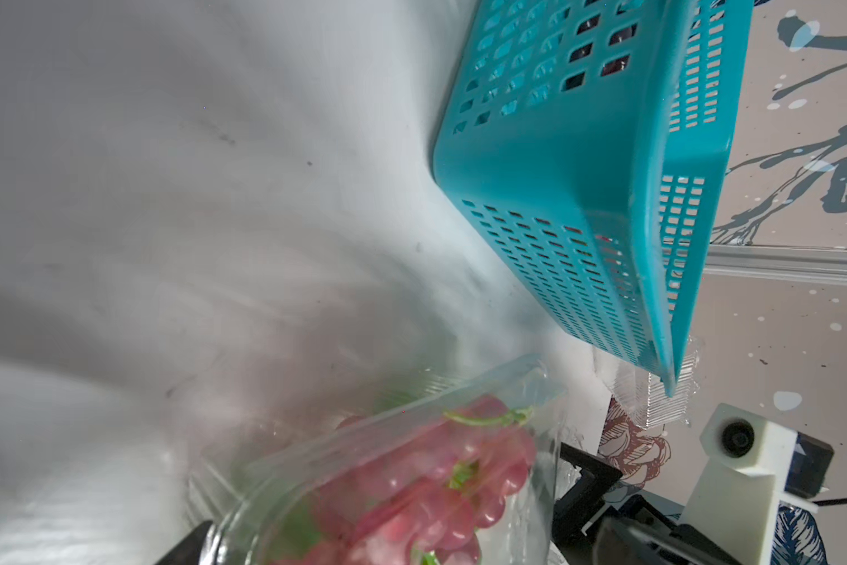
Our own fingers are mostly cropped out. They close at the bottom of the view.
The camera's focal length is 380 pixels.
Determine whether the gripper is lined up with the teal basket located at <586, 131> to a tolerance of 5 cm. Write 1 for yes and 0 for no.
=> 0
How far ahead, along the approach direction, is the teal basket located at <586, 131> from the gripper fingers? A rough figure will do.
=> 3 in
